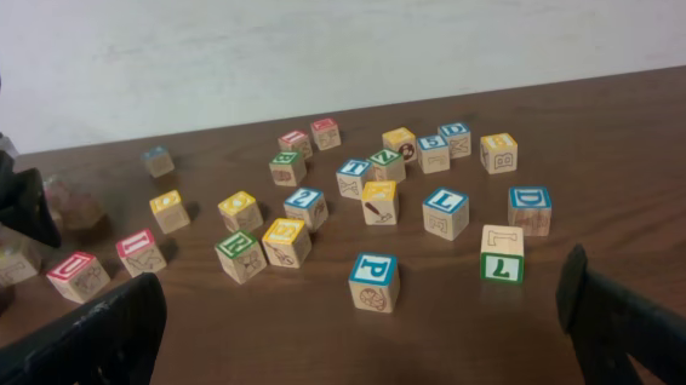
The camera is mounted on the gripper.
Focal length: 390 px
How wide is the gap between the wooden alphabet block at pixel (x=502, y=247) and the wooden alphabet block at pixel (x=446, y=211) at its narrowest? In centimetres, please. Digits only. 3.1
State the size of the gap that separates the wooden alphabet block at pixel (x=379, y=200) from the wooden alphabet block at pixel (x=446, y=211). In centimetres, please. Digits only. 2.6
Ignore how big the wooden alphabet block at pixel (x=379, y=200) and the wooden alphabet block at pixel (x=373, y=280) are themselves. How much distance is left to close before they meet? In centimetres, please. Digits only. 7.2
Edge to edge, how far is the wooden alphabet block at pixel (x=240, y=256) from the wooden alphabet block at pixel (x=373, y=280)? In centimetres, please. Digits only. 9.4
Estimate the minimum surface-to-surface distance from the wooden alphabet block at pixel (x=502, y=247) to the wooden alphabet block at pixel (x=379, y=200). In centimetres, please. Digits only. 8.6
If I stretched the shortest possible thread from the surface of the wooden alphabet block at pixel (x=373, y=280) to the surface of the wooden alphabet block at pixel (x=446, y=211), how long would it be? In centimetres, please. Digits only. 6.5
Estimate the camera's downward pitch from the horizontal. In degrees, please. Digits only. 35
